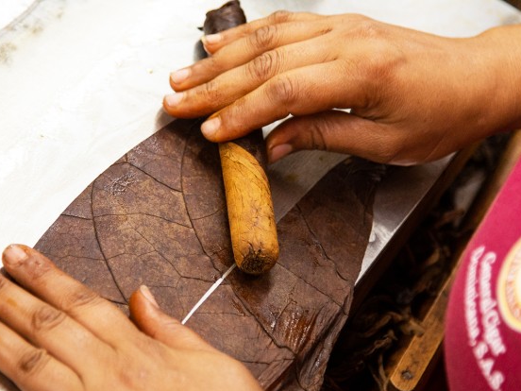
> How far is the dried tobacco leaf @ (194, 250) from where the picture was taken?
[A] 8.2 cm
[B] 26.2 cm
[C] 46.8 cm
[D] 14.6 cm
C
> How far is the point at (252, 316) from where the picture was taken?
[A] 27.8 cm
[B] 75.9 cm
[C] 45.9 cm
C
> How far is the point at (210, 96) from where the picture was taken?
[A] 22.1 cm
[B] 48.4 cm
B
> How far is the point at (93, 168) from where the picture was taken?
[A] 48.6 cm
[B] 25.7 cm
A
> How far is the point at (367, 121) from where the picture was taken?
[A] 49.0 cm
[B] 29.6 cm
A
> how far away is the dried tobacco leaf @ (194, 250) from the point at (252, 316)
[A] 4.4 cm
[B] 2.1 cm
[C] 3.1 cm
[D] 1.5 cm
A
